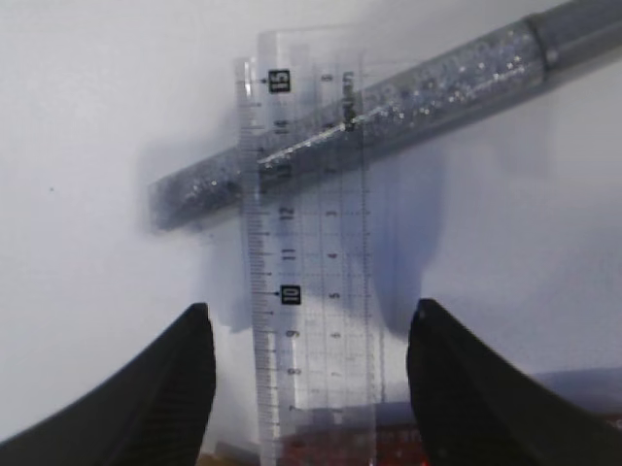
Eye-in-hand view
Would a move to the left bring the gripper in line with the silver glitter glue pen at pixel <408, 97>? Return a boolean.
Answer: false
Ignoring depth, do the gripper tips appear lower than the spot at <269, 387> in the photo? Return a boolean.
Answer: false
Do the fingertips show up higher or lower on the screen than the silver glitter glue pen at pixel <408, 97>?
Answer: lower
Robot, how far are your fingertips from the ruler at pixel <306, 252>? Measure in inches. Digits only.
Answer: 0.7
